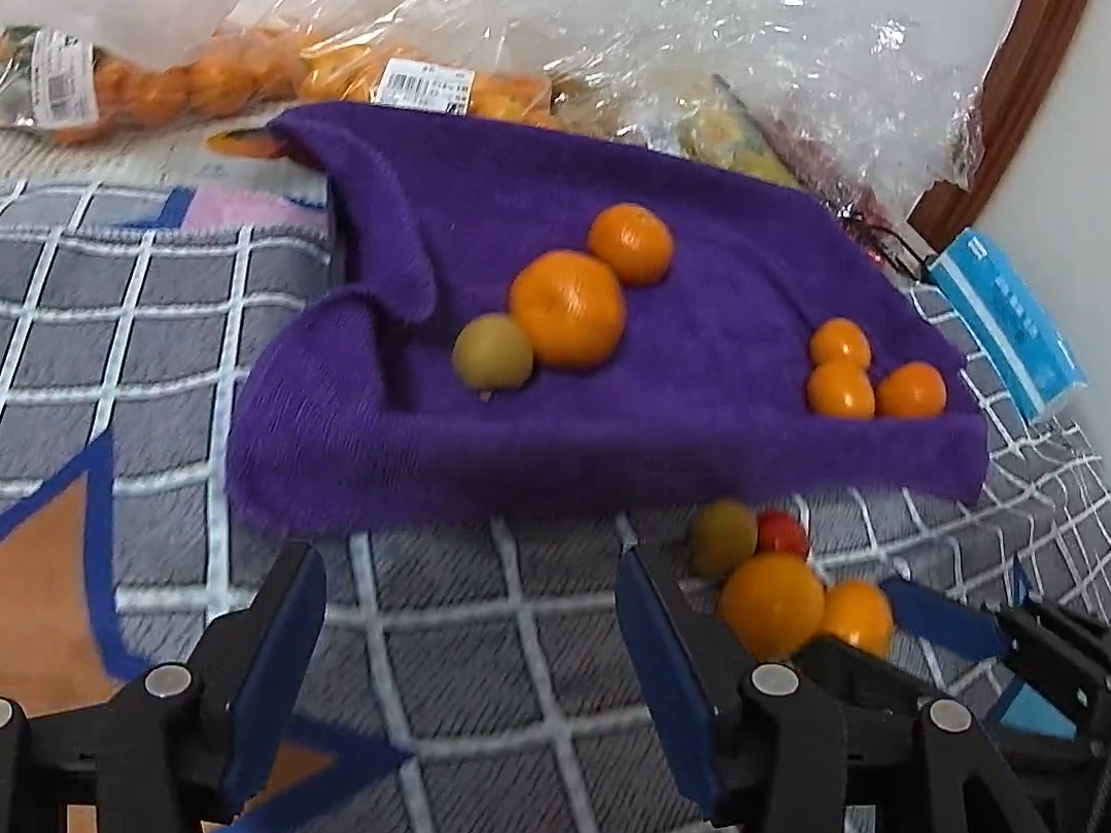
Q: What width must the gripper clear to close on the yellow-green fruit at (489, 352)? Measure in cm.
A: ~2.7 cm
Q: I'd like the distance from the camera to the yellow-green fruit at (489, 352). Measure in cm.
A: ~21.0 cm
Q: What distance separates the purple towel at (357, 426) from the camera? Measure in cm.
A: ~15.8 cm
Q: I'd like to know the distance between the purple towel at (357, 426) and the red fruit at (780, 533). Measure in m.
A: ~0.144 m
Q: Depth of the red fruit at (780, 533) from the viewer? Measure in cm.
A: ~19.4 cm
